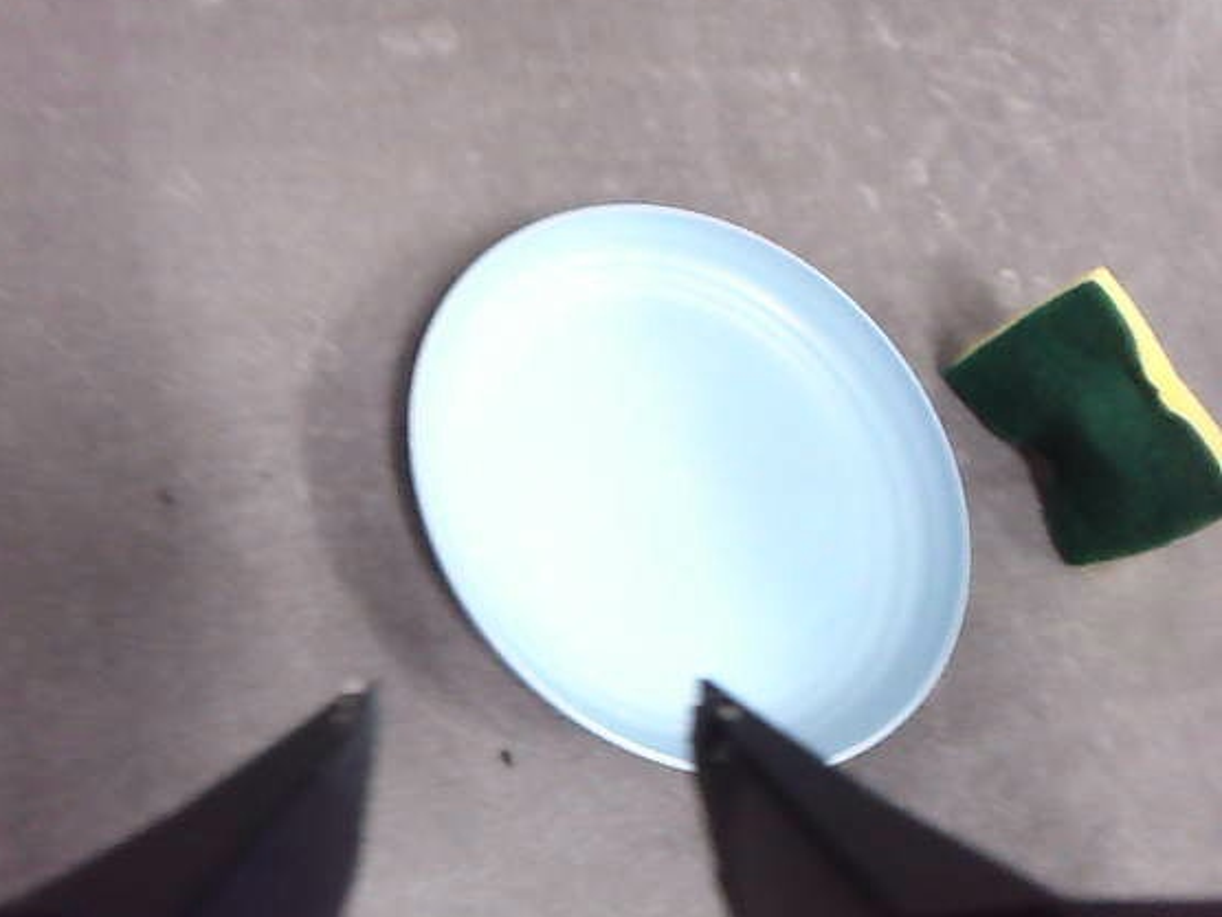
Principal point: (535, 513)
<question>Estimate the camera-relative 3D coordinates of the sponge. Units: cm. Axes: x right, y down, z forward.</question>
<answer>[20.6, -5.1, 38.5]</answer>
